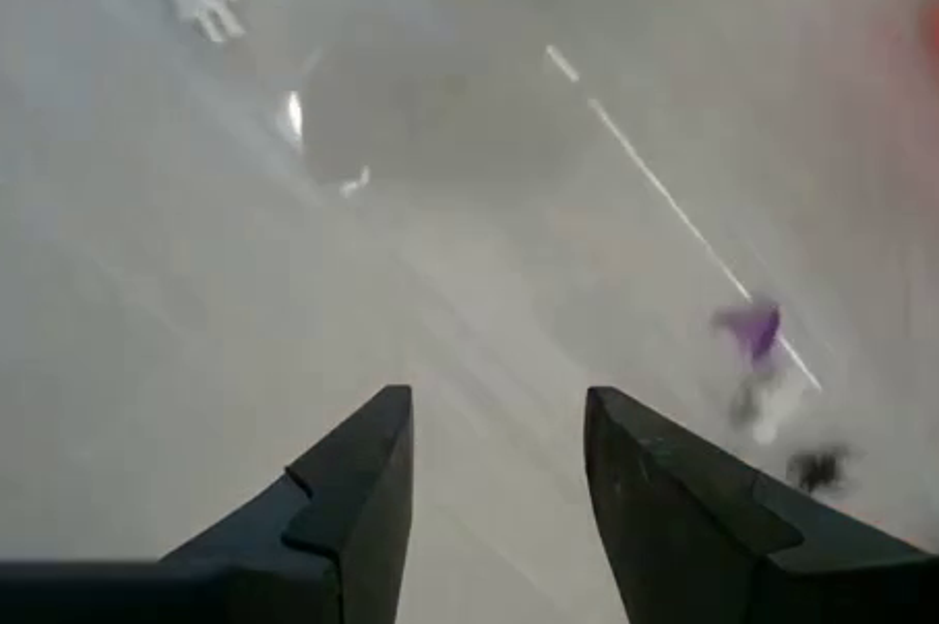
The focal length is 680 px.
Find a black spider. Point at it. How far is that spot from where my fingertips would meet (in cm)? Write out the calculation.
Where the fingertips would meet: pixel (514, 425), depth ≈ 10.9 cm
Black spider: pixel (815, 465), depth ≈ 29.4 cm
Forward = object depth − fingertip depth = 29.4 − 10.9 = 18.5 cm
Right of the fingertips ≈ 15.0 cm
Down from the fingertips ≈ 5.0 cm
Straight-line distance = √(forward² + right² + down²) = √(18.5² + 15.0² + 5.0²) = 24.3 cm
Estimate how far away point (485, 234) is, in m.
0.25
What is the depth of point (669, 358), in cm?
27.3
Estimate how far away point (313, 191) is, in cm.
24.4
